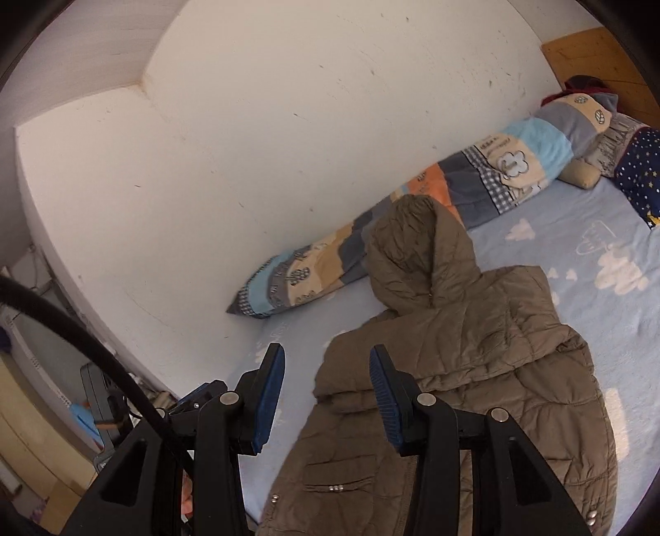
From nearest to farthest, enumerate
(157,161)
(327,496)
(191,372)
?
(327,496), (191,372), (157,161)

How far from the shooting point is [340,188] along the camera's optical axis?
47.82 inches

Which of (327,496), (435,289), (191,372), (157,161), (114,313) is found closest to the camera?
(327,496)

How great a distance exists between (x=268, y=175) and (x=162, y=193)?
0.59m

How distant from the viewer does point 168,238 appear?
1053mm

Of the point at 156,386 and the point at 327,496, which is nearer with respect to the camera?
the point at 327,496

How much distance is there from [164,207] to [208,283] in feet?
1.54

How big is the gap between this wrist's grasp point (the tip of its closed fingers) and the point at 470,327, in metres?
0.30

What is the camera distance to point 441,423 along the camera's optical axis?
64 mm

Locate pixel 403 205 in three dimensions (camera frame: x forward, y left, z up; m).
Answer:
(0.616, -0.197, 0.197)

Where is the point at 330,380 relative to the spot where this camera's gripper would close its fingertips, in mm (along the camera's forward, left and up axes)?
(353, -7, -159)

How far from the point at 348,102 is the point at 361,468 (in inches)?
49.73

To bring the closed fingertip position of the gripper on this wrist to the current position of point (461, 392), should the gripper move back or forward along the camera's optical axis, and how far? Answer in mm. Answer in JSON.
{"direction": "forward", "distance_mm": 180}

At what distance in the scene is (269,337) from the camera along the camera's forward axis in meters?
1.04

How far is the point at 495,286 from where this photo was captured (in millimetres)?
385

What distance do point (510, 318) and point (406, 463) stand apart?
260 millimetres

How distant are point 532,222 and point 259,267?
1318mm

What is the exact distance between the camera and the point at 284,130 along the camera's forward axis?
1100 millimetres

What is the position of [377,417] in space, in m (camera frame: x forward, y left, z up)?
(0.379, -0.085, -0.225)

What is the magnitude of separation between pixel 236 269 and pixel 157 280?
1.475 feet

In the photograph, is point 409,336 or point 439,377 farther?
point 409,336

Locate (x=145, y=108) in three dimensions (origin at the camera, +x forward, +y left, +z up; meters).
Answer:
(1.060, 1.200, 1.154)

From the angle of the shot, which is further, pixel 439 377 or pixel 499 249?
pixel 499 249

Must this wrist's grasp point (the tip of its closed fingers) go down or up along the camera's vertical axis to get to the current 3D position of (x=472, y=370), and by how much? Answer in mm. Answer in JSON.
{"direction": "down", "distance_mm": 92}

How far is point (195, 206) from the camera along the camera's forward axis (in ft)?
4.00

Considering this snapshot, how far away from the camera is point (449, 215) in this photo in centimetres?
53.8

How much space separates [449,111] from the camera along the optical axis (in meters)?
0.82
